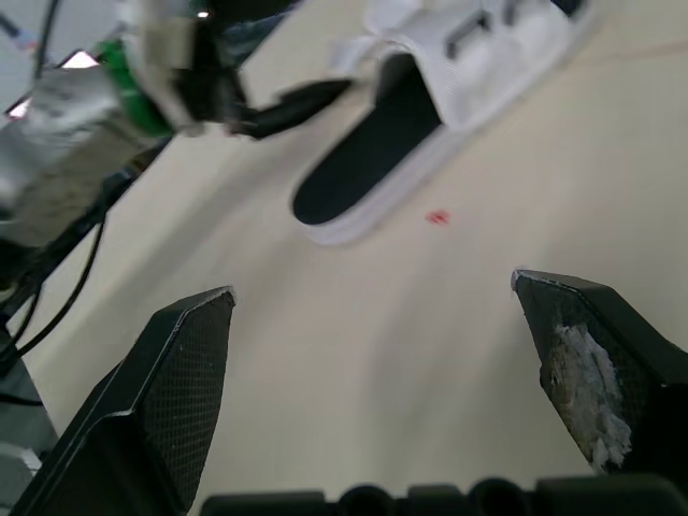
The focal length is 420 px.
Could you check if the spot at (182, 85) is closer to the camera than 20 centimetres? nope
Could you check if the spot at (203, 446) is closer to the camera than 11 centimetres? yep
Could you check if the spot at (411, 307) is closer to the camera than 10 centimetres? nope
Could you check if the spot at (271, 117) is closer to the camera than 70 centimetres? yep
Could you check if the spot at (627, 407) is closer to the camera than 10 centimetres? yep
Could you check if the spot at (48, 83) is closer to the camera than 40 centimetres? yep
